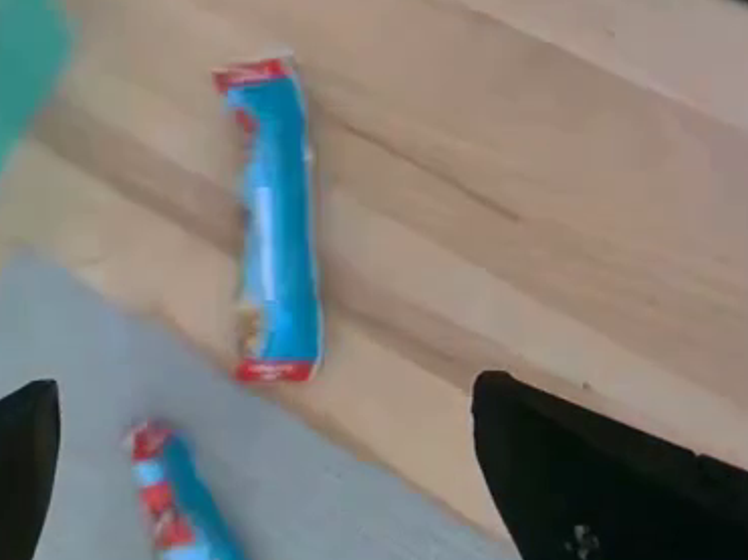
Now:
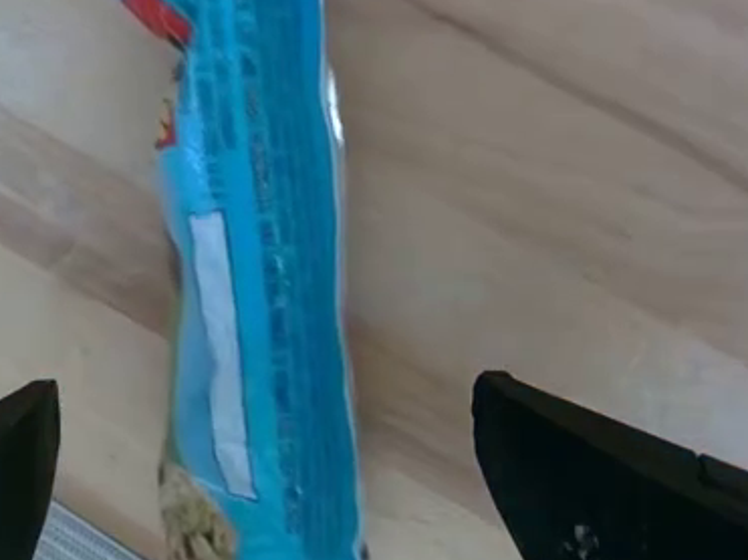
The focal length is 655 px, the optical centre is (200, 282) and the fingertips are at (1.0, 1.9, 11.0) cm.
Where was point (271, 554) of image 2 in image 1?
[282, 328]
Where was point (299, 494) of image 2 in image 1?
[295, 307]
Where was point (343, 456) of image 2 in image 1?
[313, 297]
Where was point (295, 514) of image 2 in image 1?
[293, 315]
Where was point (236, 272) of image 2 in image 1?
[273, 208]
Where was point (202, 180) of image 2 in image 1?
[261, 174]
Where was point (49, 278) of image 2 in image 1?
[184, 234]
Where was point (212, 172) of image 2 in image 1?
[265, 172]
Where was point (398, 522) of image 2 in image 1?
[340, 349]
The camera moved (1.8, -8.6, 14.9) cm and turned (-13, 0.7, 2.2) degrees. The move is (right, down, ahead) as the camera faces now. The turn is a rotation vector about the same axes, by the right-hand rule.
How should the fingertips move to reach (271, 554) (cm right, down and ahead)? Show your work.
In image 1: (282, 328)
Lens distortion: small
With the camera's turn undone = (282, 328) rotated by (13, -0.7, -2.2) degrees = (274, 175)
Disparity in y = 175 - 554 = -379 px
Pixels from centre = 175 - 282 = -107 px
Depth = (focal length * move down - pixels from centre * move ahead) / disparity = (655 * (-8.6) - (-107) * 14.9) / (-379) = (-5633 - (-1594.3)) / (-379) = -4038.7 / (-379) = 10.7 cm
Right of the camera = (x - centre x) * depth / focal length = (271 - 200) * 10.7 / 655 = 1.2 cm
Down from the camera = (y - centre y) * depth / focal length = (554 - 282) * 10.7 / 655 = 4.4 cm
From the fingertips = (right, down, depth) - fingertips = (1.2, 4.4, 10.7) - (1.0, 1.9, 11.0) = (0.2, 2.5, -0.3) cm
Would the fingertips close on that exact spot? no
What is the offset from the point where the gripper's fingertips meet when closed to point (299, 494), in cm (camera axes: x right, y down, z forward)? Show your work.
In image 1: (295, 307)
Lens distortion: small
With the camera's turn undone = (295, 307) rotated by (13, -0.7, -2.2) degrees = (286, 153)
Disparity in y = 153 - 494 = -341 px
Pixels from centre = 153 - 282 = -129 px
Depth = (focal length * move down - pixels from centre * move ahead) / disparity = (655 * (-8.6) - (-129) * 14.9) / (-341) = (-5633 - (-1922.1)) / (-341) = -3710.9 / (-341) = 10.9 cm
Right of the camera = (x - centre x) * depth / focal length = (299 - 200) * 10.9 / 655 = 1.6 cm
Down from the camera = (y - centre y) * depth / focal length = (494 - 282) * 10.9 / 655 = 3.5 cm
From the fingertips = (right, down, depth) - fingertips = (1.6, 3.5, 10.9) - (1.0, 1.9, 11.0) = (0.6, 1.6, -0.1) cm
Would the fingertips close on that exact spot? maybe
